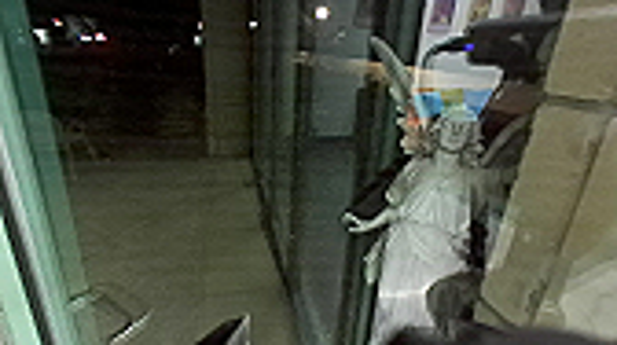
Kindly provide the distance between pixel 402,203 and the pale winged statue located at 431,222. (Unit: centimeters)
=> 9.4 cm
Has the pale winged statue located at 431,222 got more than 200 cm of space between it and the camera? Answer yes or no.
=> No
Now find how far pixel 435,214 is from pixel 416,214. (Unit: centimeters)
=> 4.9 cm
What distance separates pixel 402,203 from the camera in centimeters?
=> 96.6 cm
